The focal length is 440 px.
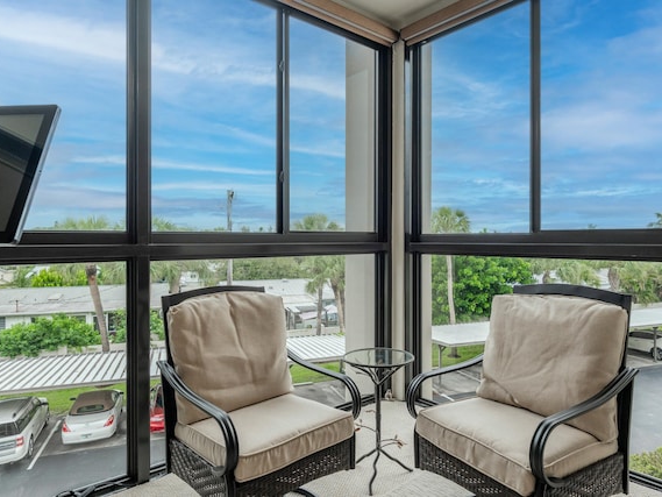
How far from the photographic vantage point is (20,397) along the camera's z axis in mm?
2067

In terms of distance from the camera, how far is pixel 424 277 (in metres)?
3.35

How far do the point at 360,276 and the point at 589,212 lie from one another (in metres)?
1.63

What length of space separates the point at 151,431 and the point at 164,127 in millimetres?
1635

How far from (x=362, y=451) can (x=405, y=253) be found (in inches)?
57.2

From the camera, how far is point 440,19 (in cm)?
298

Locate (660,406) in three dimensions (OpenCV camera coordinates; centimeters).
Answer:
(168, 81, 219)

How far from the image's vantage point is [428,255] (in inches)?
131

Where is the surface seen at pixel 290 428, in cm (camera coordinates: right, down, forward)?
(-17, 76, 186)

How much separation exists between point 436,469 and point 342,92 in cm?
253

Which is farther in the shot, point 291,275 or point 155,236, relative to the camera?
point 291,275

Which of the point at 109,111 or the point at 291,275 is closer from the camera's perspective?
the point at 109,111

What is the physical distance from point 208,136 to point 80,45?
73 centimetres

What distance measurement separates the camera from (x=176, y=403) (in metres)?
2.03

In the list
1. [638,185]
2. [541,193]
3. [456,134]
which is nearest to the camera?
[638,185]

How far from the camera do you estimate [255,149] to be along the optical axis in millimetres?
2769

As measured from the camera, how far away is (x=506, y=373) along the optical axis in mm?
2105

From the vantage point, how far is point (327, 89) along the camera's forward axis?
3.15 metres

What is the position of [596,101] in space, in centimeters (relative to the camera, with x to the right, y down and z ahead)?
(143, -79, 232)

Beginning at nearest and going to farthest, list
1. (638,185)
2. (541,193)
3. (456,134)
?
(638,185)
(541,193)
(456,134)

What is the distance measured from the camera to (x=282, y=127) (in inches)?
113

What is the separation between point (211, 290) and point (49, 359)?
0.80 metres

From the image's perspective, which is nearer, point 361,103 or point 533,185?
point 533,185
